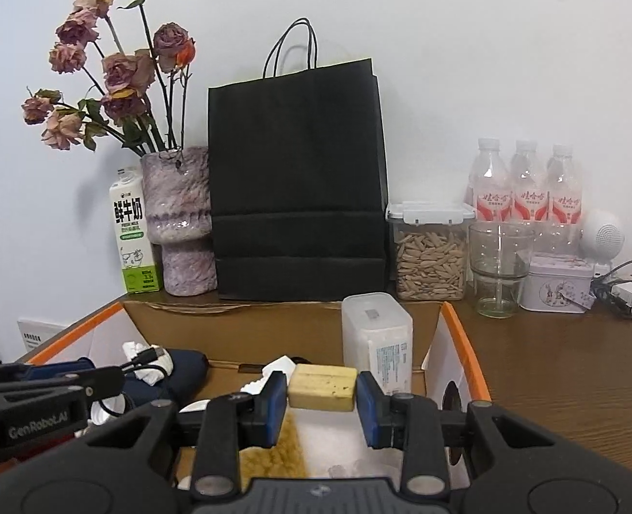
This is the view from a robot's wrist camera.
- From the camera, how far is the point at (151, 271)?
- 0.620 m
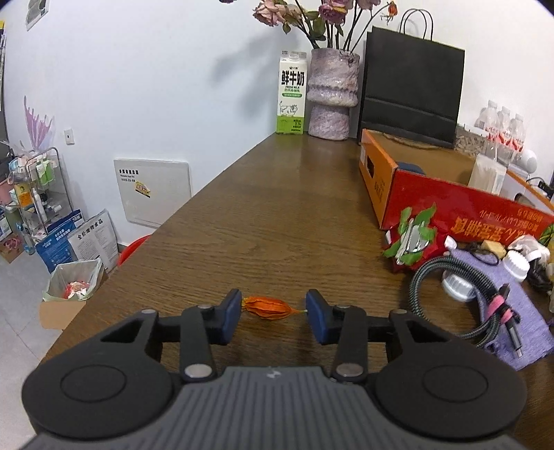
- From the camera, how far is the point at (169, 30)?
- 0.657 m
